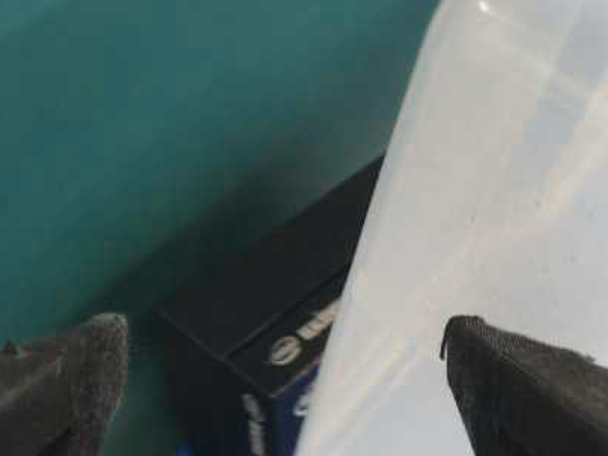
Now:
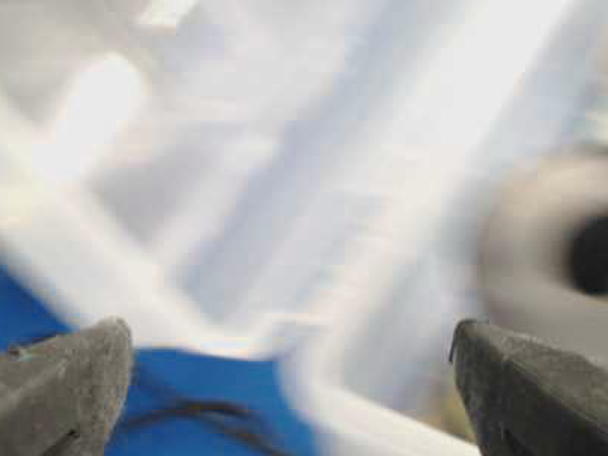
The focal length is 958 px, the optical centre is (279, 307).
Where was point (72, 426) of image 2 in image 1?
on the gripper
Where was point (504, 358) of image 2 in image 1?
on the gripper
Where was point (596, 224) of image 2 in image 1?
out of view
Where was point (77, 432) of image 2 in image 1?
on the gripper
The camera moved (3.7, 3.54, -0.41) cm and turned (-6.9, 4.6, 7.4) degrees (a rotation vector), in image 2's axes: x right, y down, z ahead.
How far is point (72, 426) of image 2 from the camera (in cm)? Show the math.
Same point in image 1: it moves with the camera, so can't triangulate
Depth by eye: about 13.9 cm
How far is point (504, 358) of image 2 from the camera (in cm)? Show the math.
Same point in image 1: it moves with the camera, so can't triangulate
Depth by eye: about 13.7 cm
